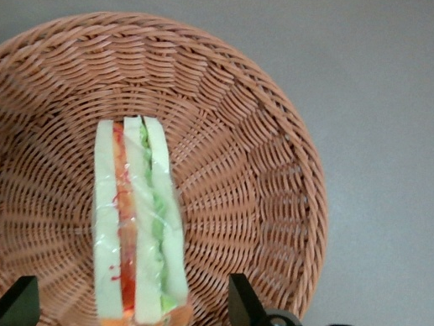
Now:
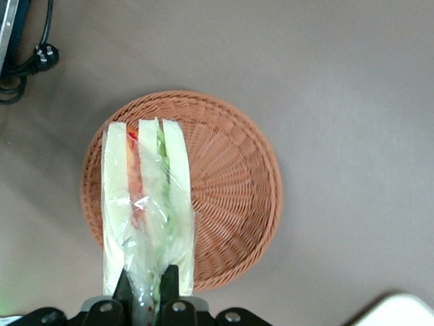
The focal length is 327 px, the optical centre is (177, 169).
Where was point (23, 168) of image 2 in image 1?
out of view
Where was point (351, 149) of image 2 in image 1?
[419, 185]
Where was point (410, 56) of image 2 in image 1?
out of view
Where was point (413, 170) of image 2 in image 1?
out of view
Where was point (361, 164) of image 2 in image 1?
[430, 210]
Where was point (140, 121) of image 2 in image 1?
moved
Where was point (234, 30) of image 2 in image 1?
out of view
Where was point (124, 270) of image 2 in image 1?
moved
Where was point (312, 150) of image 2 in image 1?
[362, 178]
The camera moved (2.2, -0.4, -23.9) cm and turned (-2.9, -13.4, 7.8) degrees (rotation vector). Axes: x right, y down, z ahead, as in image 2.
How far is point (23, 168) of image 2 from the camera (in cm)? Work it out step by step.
In image 1: out of view, so can't triangulate
Depth by eye: about 56.7 cm
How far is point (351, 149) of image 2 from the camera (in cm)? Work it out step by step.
In image 1: (419, 185)
Lens distortion: small
Corrected for the turn = (419, 185) rotated by (2.9, 13.4, -7.8) degrees = (564, 123)
Shift in x = 564 - 351 = 213 px
Pixels from centre = 564 - 177 = 387 px
Depth = (focal length * move right - pixels from centre * move ahead) / shift = (327 * 2.2 - 387 * (-23.9)) / 213 = (719.4 - (-9249.3)) / 213 = 9968.7 / 213 = 46.8 cm
